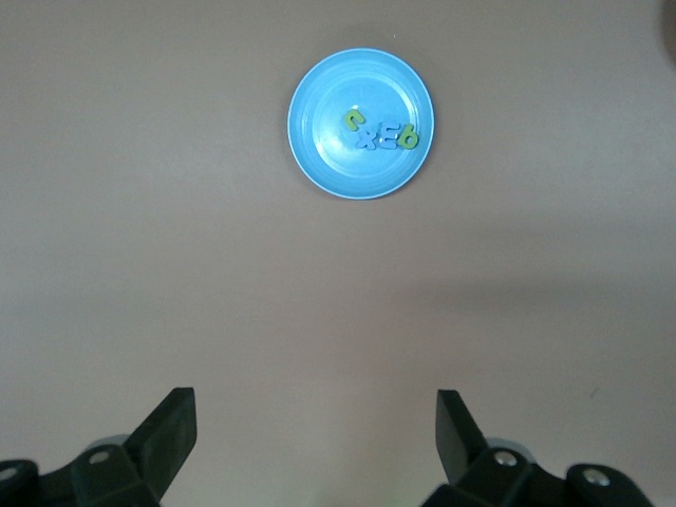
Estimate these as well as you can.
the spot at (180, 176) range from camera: 24 inches
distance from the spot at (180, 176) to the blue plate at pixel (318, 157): 8 inches
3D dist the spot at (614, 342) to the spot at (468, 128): 15 inches
